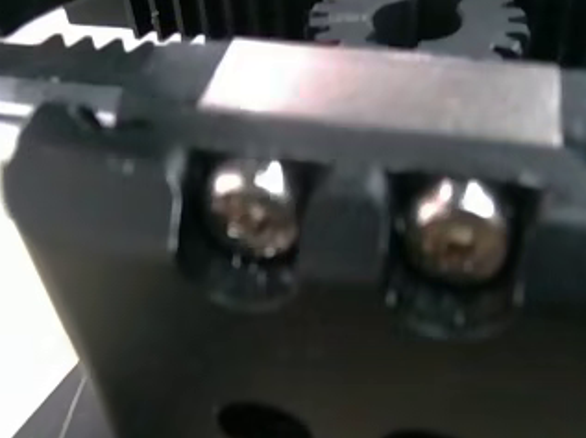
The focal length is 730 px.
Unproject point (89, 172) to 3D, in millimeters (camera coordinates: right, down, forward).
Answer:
(-11, -3, 41)

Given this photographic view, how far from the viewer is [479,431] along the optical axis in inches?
1.95

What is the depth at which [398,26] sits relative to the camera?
0.199 feet

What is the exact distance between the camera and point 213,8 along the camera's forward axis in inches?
2.70

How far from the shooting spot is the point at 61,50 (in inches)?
2.28

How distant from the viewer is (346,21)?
0.057 metres

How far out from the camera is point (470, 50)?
54mm

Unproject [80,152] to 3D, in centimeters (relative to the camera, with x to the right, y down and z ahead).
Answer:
(-1.2, -0.4, 4.1)

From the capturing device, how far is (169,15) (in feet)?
0.229

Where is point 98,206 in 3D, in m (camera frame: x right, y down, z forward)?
(-0.011, -0.001, 0.042)

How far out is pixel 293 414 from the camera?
52 mm

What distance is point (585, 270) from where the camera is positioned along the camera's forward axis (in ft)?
0.117
